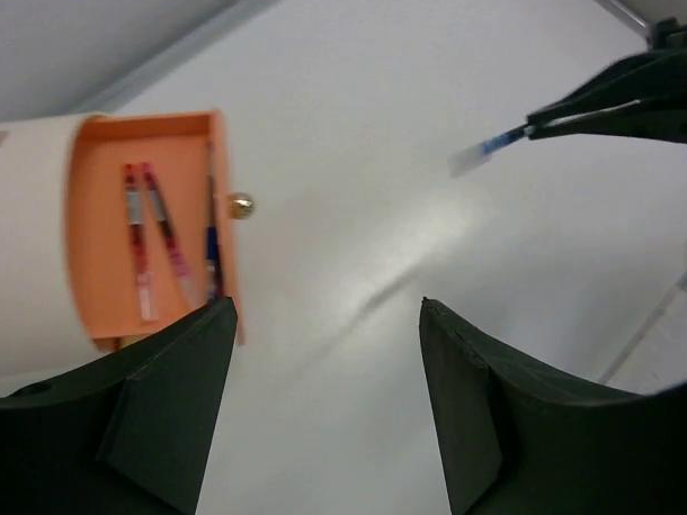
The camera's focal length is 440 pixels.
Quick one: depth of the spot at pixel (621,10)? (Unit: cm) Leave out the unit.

71.9

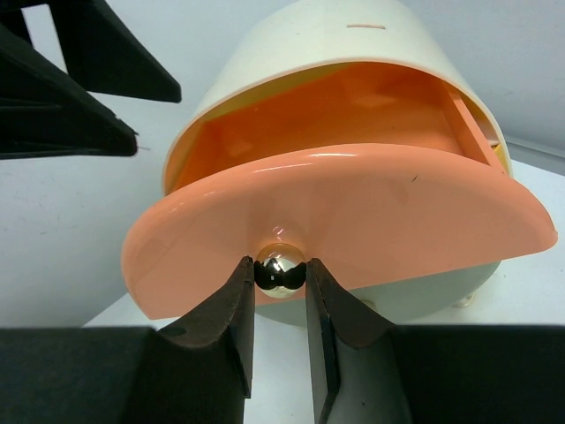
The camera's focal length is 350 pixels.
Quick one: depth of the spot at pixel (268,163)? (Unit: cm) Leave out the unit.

12.4

